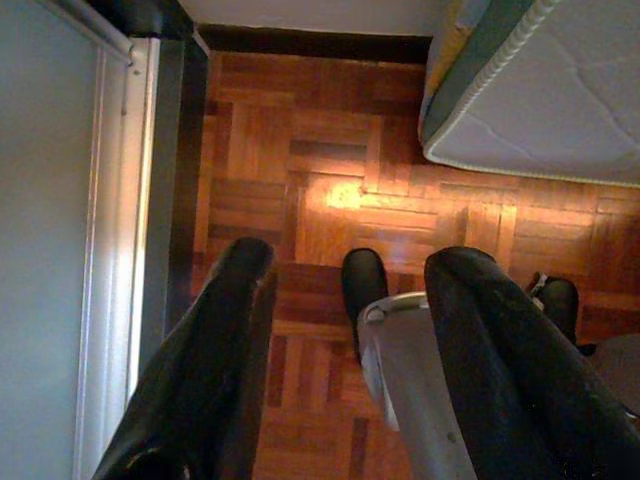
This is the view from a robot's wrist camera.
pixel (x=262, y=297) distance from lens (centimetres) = 8.1
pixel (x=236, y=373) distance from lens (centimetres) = 6.1
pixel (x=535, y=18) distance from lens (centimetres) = 21.2
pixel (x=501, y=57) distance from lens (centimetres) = 25.5
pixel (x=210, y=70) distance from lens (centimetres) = 64.7
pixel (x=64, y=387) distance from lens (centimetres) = 50.6
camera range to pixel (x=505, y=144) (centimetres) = 43.8
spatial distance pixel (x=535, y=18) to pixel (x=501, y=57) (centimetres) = 4.3
